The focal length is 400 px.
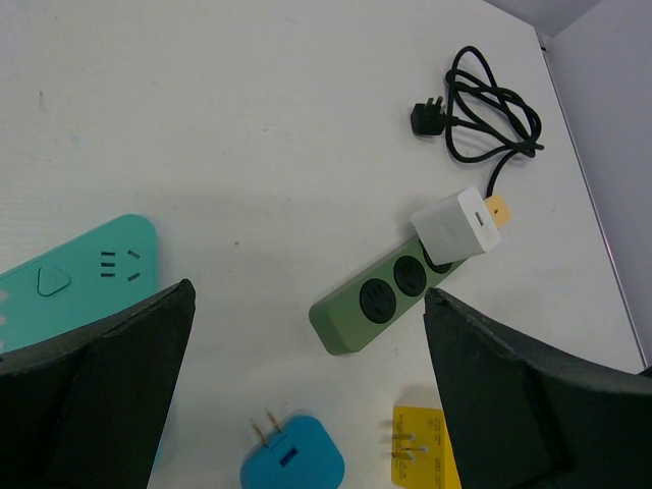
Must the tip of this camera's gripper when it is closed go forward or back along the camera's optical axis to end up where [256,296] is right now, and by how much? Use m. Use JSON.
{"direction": "forward", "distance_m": 0.156}

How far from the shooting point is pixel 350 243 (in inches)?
14.41

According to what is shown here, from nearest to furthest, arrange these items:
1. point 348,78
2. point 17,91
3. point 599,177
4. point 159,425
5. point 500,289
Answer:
point 159,425, point 17,91, point 348,78, point 500,289, point 599,177

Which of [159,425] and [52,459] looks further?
[159,425]

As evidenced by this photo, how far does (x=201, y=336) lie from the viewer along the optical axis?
10.89 inches

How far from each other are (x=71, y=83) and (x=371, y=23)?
339mm

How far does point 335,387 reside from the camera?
12.53 inches

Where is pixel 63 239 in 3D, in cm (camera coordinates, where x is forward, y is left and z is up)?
(25.0, 16.5, 0.5)

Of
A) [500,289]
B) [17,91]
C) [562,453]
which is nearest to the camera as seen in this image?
[562,453]

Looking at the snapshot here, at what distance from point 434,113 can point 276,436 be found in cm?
35.8

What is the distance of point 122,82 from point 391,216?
260 mm

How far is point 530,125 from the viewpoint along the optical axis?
55.8cm

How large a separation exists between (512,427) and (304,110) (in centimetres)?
35.0

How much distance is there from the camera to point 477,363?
9.8 cm

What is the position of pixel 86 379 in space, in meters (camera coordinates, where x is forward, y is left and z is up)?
(0.083, 0.050, -0.028)

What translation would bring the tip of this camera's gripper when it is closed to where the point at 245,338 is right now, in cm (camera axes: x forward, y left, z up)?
(14.3, 5.2, -4.9)

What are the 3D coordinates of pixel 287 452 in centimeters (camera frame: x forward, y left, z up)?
(26.9, 2.5, -14.0)

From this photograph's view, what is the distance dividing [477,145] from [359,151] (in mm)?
201

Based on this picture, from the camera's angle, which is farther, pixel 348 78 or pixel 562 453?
pixel 348 78

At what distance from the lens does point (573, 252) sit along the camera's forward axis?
1.866ft

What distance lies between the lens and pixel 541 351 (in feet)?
0.285

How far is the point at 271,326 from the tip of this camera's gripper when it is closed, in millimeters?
165

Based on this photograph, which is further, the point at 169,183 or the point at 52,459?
the point at 169,183

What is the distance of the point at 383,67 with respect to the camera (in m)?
0.461

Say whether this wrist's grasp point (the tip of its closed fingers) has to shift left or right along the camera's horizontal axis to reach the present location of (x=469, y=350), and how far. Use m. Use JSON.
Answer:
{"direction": "right", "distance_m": 0.043}

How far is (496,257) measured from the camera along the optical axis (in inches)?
18.61

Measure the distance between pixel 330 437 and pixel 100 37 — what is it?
351 mm
